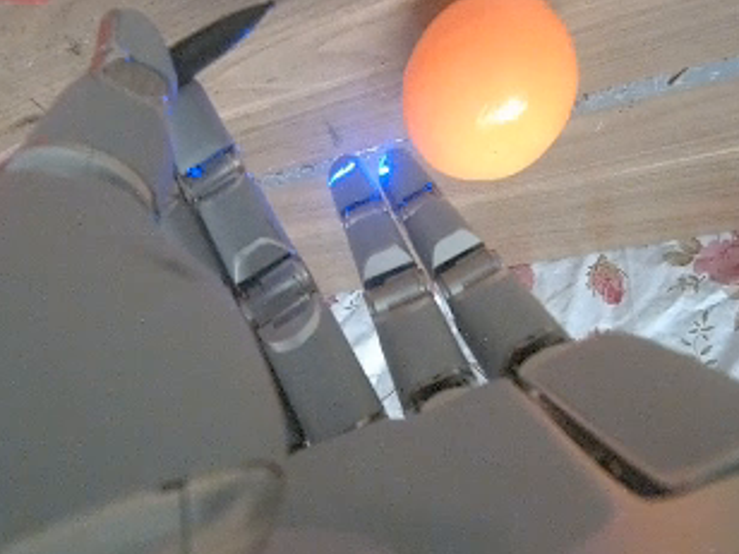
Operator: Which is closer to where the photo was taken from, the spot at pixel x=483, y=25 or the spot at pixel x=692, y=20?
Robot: The spot at pixel x=483, y=25
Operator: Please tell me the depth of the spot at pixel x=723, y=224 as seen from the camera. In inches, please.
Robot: 20.0 in
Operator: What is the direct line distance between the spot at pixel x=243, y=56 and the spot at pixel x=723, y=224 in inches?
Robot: 17.9 in
